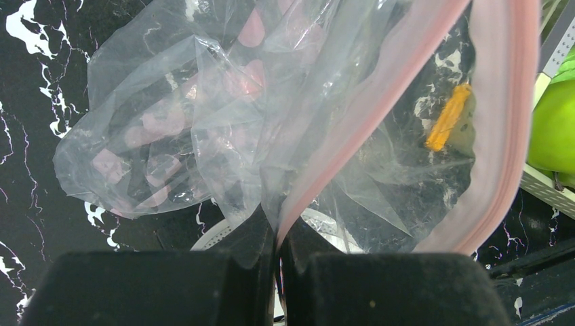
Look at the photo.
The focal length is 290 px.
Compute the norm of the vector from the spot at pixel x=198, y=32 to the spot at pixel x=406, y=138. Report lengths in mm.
Straight line: 219 millimetres.
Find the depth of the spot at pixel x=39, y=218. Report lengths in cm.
Roughly 24.9 centimetres from the viewpoint.
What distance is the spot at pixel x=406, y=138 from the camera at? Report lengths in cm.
The spot at pixel x=406, y=138 sits about 29.7 centimetres away.
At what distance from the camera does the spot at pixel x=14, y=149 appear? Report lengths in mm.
The camera is 236 millimetres from the spot at pixel x=14, y=149.
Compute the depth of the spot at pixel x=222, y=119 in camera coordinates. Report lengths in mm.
Looks like 246 millimetres.
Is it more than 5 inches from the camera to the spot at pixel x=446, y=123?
Yes.
